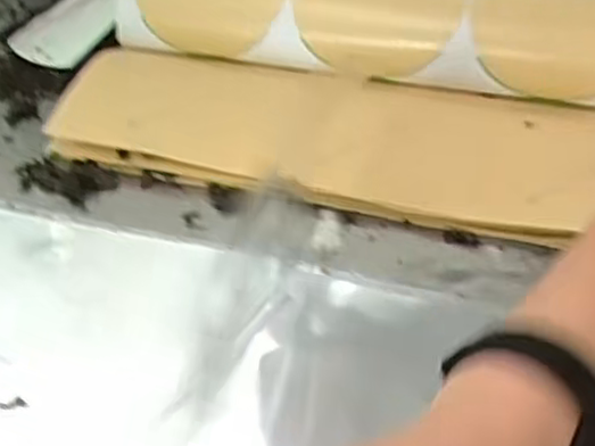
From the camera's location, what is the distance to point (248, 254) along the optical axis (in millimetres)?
593

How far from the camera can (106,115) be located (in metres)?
0.689

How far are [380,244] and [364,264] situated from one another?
2.1 centimetres

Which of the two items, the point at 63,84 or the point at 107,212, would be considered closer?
the point at 107,212

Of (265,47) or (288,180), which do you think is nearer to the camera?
(288,180)

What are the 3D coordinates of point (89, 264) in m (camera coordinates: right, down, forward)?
(-0.161, 0.032, 0.616)

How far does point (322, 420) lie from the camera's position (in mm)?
514

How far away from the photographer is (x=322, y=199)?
0.640 m

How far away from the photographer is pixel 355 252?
60.8 cm

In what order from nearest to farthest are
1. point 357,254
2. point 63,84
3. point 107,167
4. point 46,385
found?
point 46,385 → point 357,254 → point 107,167 → point 63,84

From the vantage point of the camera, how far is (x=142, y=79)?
75.3cm

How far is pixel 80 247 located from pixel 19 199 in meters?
0.078

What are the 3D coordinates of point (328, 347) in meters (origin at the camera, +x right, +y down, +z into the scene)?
(0.021, 0.084, 0.538)

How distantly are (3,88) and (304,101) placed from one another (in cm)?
30.0

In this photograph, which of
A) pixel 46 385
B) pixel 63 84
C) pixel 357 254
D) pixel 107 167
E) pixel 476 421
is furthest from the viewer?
pixel 63 84

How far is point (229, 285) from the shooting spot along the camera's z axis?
0.568 m

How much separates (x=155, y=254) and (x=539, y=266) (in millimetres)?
289

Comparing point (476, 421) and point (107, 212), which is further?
point (107, 212)

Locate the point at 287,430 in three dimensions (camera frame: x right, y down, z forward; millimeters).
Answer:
(-7, 132, 506)

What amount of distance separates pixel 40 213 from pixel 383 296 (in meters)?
0.288

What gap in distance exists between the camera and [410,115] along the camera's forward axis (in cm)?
69.8

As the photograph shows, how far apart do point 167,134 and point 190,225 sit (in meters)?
0.096

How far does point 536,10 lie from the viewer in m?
0.715
